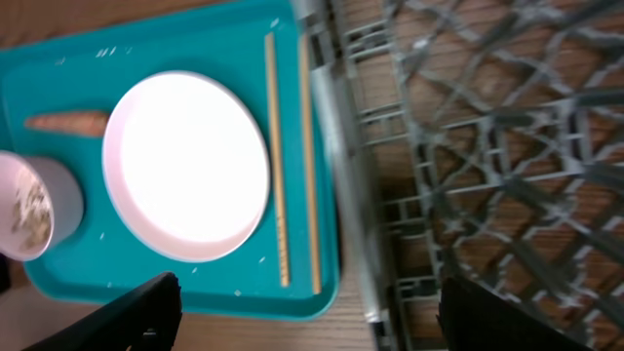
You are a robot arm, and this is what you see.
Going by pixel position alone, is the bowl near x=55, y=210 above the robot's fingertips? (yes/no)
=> yes
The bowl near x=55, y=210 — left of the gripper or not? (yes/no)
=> yes
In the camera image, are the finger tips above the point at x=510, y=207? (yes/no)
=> no
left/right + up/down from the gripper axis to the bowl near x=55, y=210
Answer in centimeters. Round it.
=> left by 27 centimeters, down by 10 centimeters
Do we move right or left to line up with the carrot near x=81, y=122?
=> left
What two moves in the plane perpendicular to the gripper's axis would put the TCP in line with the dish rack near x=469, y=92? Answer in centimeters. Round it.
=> right by 12 centimeters, up by 3 centimeters
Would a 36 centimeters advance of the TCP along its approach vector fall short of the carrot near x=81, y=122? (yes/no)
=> no
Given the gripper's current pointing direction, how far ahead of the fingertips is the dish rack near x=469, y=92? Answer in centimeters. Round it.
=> around 18 centimeters
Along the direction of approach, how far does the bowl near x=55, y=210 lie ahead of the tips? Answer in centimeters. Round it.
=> around 21 centimeters
